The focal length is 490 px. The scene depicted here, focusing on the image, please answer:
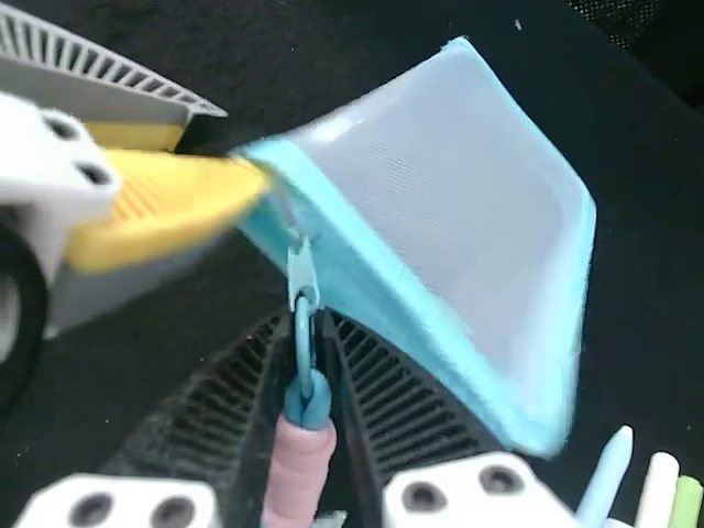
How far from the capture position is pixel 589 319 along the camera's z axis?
0.276 meters

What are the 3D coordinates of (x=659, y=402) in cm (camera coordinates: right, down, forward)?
(15.8, 7.3, 26.3)

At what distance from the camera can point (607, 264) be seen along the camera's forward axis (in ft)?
0.957

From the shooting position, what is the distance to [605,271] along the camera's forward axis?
11.39 inches

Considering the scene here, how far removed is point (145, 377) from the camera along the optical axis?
219 millimetres

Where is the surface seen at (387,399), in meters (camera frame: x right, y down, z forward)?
(0.005, 0.028, 0.101)

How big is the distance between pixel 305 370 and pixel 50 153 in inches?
2.87

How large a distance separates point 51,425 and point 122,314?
53mm

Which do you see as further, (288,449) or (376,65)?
(376,65)

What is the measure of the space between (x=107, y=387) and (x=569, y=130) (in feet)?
1.017

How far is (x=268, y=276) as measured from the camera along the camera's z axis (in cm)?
25.1

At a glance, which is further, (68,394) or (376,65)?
(376,65)

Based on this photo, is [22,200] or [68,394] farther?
[68,394]

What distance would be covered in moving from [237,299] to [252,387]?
142 millimetres

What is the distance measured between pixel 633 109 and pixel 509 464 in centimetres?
35.1

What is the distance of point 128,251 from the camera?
0.296 feet

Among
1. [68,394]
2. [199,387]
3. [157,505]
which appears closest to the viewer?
[157,505]

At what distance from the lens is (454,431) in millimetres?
92

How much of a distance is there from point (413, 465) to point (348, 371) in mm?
29

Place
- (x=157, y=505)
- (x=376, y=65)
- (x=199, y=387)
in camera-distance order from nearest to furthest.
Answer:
(x=157, y=505)
(x=199, y=387)
(x=376, y=65)

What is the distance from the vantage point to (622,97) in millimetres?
357

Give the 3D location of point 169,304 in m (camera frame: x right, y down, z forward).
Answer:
(-0.090, 0.019, 0.235)

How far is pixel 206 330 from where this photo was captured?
233 millimetres
